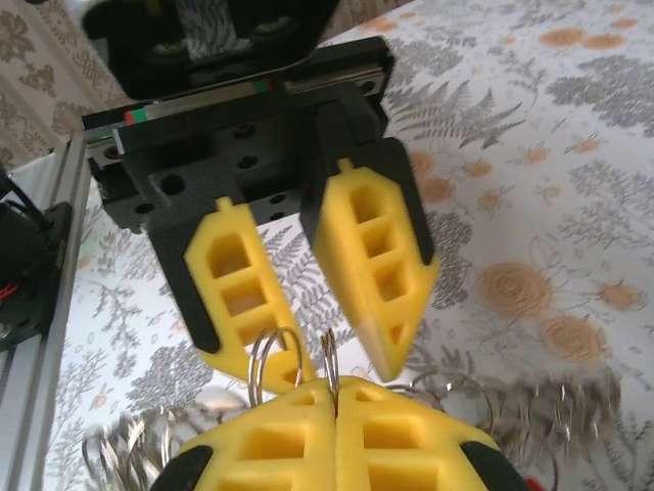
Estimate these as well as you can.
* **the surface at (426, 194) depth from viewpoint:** 31.4 cm
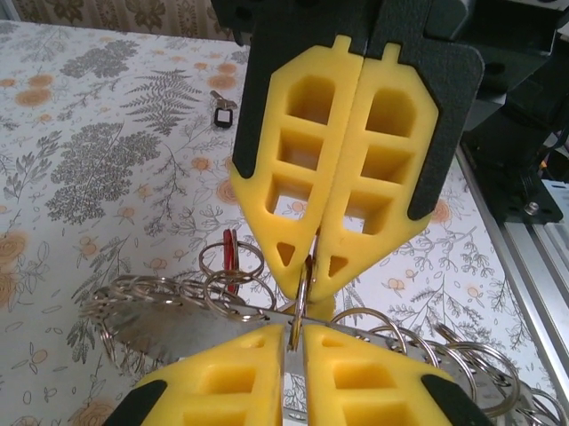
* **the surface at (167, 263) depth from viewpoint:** 29.4 cm
